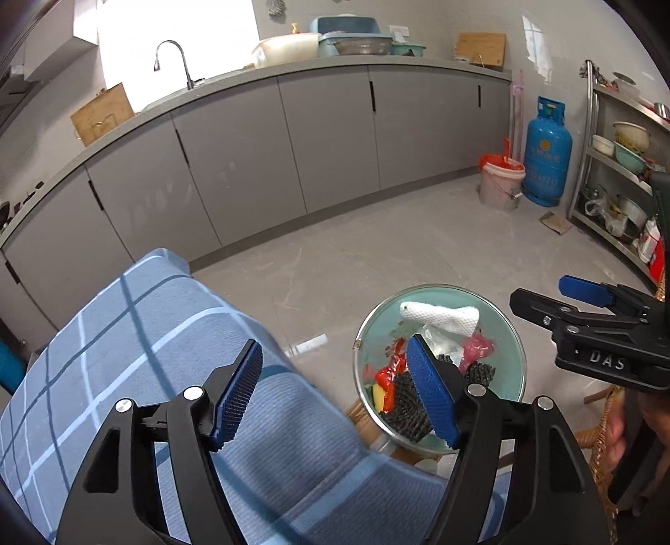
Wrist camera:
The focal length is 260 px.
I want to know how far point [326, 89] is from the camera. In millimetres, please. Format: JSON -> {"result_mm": 866}
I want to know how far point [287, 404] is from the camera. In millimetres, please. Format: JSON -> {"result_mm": 163}
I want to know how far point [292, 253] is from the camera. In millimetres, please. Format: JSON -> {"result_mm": 1122}
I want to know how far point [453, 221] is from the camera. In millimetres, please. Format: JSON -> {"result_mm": 1140}
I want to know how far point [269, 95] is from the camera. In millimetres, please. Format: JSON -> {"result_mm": 800}
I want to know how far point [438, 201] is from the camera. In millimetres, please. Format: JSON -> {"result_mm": 1293}
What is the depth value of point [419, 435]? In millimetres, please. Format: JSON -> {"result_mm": 217}
